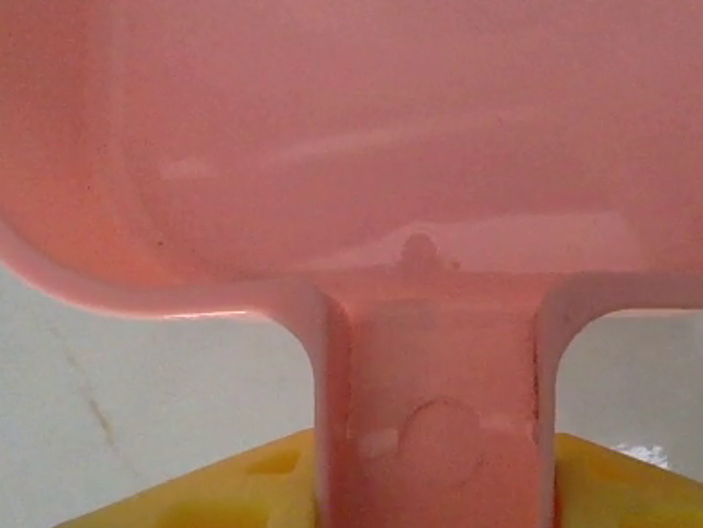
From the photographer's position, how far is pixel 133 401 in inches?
8.05

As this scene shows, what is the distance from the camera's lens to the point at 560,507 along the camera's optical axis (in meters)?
0.076

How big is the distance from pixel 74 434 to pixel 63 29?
132 millimetres

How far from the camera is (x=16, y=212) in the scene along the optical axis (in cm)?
9.4

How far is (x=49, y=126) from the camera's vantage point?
11.2 centimetres

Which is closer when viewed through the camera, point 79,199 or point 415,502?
point 415,502

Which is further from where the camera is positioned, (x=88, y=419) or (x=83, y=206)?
(x=88, y=419)

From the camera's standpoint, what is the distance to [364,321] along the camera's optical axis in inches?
2.99

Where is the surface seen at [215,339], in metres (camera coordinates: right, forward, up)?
(-0.036, 0.194, -0.020)

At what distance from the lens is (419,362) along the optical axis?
2.94 inches

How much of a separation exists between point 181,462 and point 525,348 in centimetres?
15.2

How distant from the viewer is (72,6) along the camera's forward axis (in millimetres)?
119

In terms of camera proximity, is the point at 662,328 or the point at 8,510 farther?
the point at 8,510

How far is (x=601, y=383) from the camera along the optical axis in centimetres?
16.3

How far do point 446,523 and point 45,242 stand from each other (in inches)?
2.36

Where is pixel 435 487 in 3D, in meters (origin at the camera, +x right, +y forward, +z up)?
(0.009, 0.074, -0.023)
